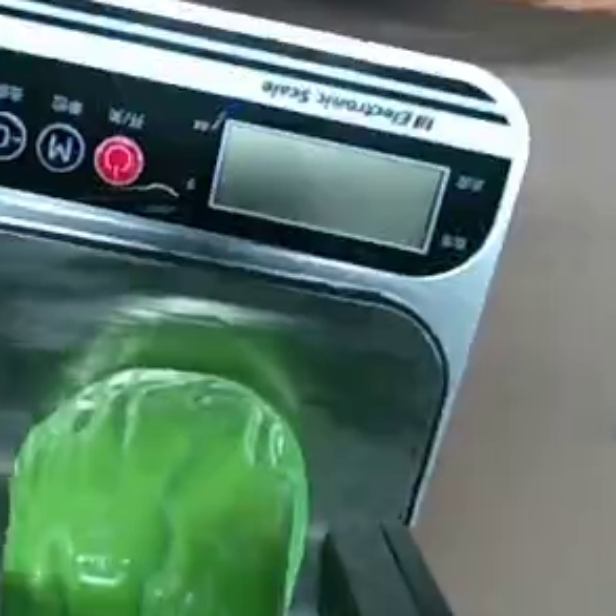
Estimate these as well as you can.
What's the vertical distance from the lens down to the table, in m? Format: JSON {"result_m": 0.21}
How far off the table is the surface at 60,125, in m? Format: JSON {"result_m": 0.02}
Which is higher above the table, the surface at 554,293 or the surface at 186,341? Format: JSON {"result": "surface at 186,341"}
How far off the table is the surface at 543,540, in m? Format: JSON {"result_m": 0.00}
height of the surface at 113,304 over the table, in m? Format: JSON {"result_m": 0.02}
